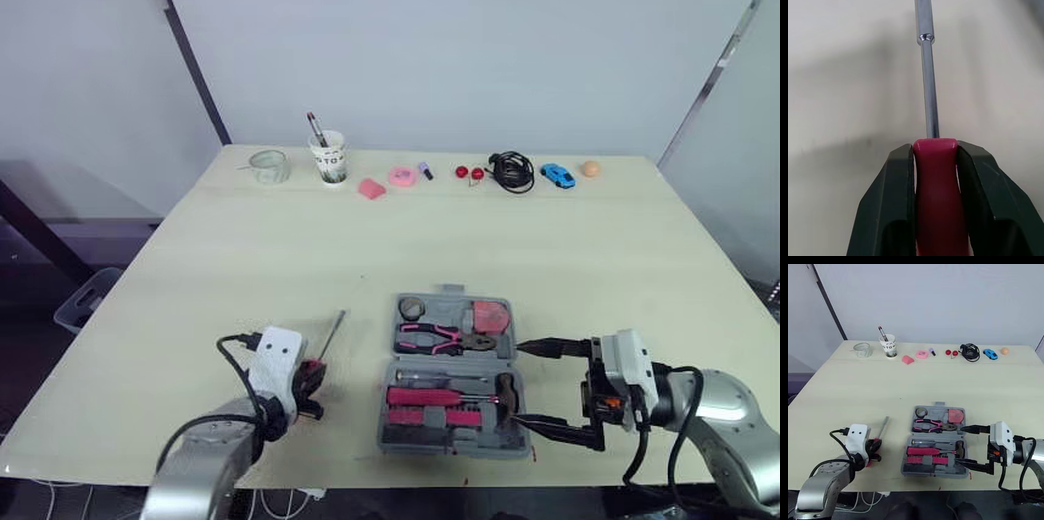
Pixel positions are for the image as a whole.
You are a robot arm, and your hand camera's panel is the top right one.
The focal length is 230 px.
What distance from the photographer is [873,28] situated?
0.16 m

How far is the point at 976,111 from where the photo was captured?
0.424ft

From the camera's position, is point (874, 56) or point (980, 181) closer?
point (980, 181)

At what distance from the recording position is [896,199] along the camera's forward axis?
0.06 meters

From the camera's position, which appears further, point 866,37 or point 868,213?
point 866,37

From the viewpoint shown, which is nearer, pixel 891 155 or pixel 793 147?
pixel 891 155

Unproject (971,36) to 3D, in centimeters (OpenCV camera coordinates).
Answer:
(3.6, -6.0, 14.9)

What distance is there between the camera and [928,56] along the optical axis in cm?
10.9

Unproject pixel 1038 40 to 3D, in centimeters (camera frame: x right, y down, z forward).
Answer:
(7.7, -5.5, 14.3)

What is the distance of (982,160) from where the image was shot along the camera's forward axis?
0.07 metres

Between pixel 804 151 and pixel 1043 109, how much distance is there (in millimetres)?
136

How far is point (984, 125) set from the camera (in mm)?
126

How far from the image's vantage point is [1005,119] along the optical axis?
127 mm

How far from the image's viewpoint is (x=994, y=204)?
0.200 feet

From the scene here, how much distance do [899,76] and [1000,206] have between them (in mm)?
102

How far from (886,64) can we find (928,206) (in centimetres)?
9.8

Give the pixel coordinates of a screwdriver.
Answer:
[939, 197]
